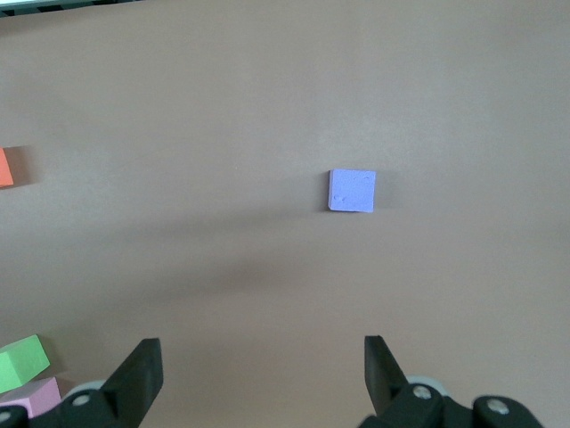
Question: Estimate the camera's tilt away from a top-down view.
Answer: Approx. 6 degrees.

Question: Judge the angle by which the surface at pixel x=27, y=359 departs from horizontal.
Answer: Approx. 88 degrees.

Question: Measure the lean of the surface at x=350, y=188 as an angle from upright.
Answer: Approx. 89 degrees.

